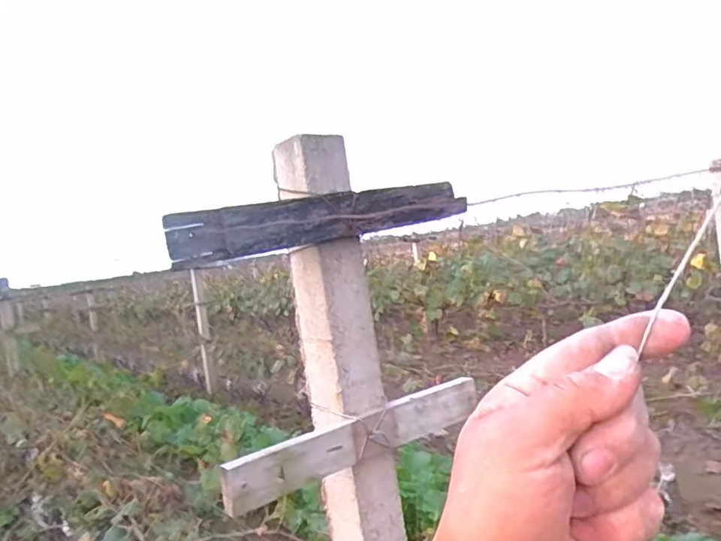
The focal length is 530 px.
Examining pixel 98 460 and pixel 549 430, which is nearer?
pixel 549 430

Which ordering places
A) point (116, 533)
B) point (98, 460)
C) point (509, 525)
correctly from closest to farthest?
point (509, 525), point (116, 533), point (98, 460)

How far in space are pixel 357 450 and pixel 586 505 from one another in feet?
2.40

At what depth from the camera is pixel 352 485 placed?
98.7 centimetres

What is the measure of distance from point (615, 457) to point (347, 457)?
734 millimetres

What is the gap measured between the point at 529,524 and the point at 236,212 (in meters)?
0.63

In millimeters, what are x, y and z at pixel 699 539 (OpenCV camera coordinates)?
(1149, 912, 1808)

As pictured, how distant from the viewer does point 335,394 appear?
927mm

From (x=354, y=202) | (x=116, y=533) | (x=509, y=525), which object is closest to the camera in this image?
(x=509, y=525)

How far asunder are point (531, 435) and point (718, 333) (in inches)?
107.21

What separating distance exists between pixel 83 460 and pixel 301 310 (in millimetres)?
1930

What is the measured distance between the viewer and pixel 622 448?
0.698ft

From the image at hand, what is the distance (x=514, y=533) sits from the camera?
195mm

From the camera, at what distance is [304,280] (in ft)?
3.11

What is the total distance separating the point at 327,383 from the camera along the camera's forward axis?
0.94 m

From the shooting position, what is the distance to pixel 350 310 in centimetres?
94.2

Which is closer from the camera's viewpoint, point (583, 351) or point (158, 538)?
point (583, 351)

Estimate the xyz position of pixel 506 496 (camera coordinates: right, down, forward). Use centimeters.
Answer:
(5.4, 8.4, 19.8)

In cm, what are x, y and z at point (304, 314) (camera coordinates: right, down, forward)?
(-10.0, 7.9, 95.7)

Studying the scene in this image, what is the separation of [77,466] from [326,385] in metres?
1.90

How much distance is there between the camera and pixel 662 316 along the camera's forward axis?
0.22 meters

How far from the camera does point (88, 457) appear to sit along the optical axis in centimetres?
235.0
